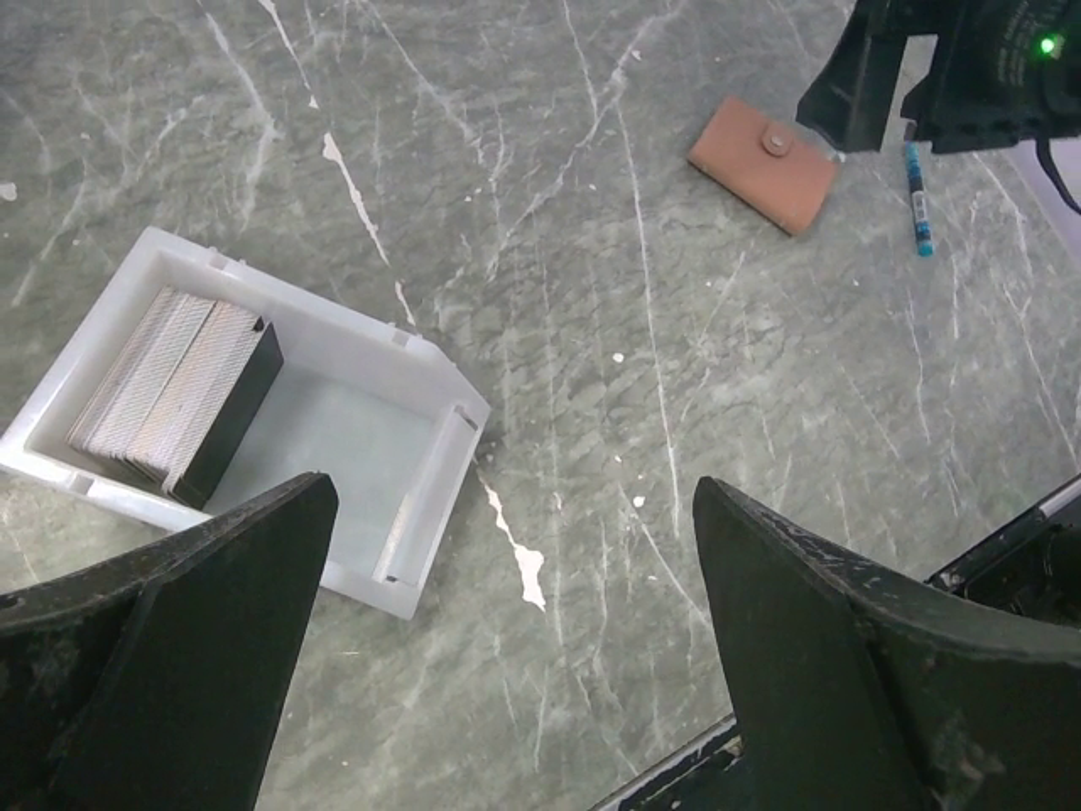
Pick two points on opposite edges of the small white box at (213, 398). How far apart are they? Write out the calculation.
Physical span ≈ 18.4 cm
Edge pixels: (68, 344), (457, 491)
Span in pixels = sqrt((457 - 68)^2 + (491 - 344)^2) = 416 px
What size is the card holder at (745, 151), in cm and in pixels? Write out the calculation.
Physical span ≈ 10.6 cm
Edge pixels: (708, 123), (822, 204)
Span in pixels = sqrt((822 - 708)^2 + (204 - 123)^2) = 140 px
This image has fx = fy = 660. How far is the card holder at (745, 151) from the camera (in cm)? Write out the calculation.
Depth = focal length * physical span / span in pixels = 660 * 10.6 / 140 = 50.0 cm
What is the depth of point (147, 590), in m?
0.081
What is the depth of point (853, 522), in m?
0.448
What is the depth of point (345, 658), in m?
0.337
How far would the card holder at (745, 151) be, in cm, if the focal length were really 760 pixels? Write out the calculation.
Depth = focal length * physical span / span in pixels = 760 * 10.6 / 140 = 57.5 cm
